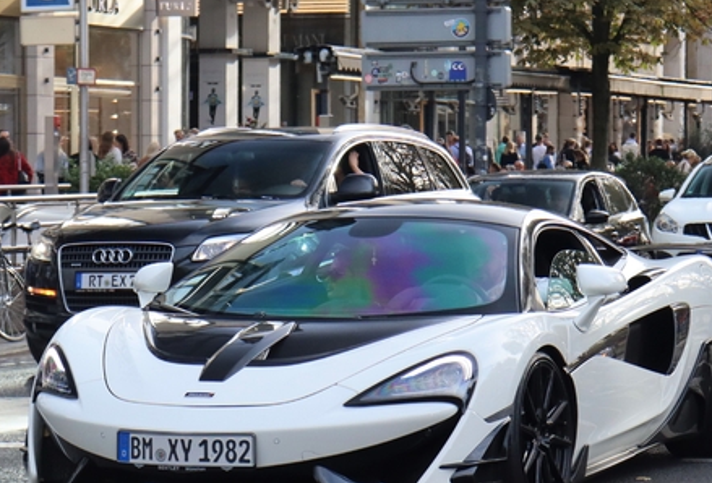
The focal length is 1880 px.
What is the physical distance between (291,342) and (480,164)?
1734 cm

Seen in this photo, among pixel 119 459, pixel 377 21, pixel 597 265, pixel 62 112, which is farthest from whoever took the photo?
pixel 62 112

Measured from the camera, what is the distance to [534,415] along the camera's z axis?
265 inches

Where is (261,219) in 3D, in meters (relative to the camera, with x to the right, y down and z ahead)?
(-0.61, -0.14, 12.20)

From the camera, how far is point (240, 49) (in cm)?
4398

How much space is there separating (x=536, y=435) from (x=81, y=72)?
49.5ft

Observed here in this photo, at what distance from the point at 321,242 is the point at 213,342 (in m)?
1.06

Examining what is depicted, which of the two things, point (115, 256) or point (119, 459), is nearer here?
point (119, 459)

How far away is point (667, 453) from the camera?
28.9 ft

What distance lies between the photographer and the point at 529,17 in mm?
33931

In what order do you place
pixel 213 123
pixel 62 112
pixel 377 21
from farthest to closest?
pixel 213 123, pixel 62 112, pixel 377 21

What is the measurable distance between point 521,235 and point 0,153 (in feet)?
62.2

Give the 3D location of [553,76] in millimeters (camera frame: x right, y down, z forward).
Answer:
(6255, -5205, 59435)

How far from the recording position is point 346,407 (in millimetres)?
6195

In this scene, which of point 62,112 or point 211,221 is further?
point 62,112

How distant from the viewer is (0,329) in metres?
15.2

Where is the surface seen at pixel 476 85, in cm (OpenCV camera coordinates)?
(148, -193, 2323)

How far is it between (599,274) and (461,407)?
42.2 inches

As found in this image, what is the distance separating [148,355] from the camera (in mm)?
6626

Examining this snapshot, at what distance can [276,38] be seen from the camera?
4474cm

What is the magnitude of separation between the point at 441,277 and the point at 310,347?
88 cm

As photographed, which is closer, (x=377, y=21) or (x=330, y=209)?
(x=330, y=209)

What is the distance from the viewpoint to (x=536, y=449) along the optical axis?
6696 millimetres
